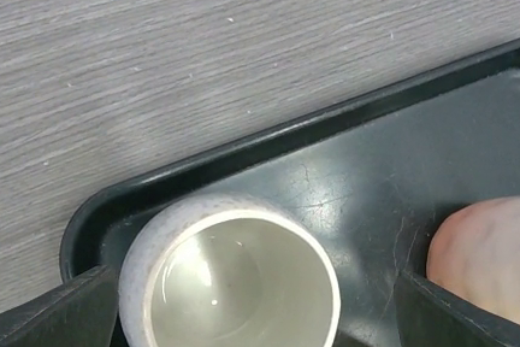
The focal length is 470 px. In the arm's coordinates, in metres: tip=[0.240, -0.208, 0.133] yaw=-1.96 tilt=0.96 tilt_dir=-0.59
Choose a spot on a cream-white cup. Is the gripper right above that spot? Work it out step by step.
Cream-white cup: pixel (230, 301)
Spot straight below the gripper: (201, 265)
Error right in the image ≈ 0.016 m
Error up in the image ≈ -0.020 m
Image right, in the arm's axes = (cos(yaw), sin(yaw)) = (cos(-1.96), sin(-1.96)) = (-0.379, -0.925)
Image up, in the arm's axes = (-sin(yaw), cos(yaw)) = (0.925, -0.379)
Move = error right × image right + error up × image up = 0.016 × (-0.379, -0.925) + (-0.020) × (0.925, -0.379) = (-0.025, -0.007) m
Goal = tip + move = (0.240, -0.208) + (-0.025, -0.007) = (0.215, -0.215) m
Distance to move = √((-0.025)² + (-0.007)²) = 0.026 m
Lined up (within 0.02 m)? 0.026 ≥ 0.02, so no
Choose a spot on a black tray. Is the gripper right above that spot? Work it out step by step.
Black tray: pixel (372, 169)
Spot straight below the gripper: (201, 265)
Error right in the image ≈ 0.104 m
Error up in the image ≈ 0.059 m
Image right, in the arm's axes = (cos(yaw), sin(yaw)) = (cos(-1.96), sin(-1.96)) = (-0.379, -0.925)
Image up, in the arm's axes = (-sin(yaw), cos(yaw)) = (0.925, -0.379)
Move = error right × image right + error up × image up = 0.104 × (-0.379, -0.925) + 0.059 × (0.925, -0.379) = (0.015, -0.119) m
Goal = tip + move = (0.240, -0.208) + (0.015, -0.119) = (0.255, -0.327) m
Distance to move = √(0.015² + (-0.119)²) = 0.120 m
Lined up (within 0.02 m)? 0.120 ≥ 0.02, so no
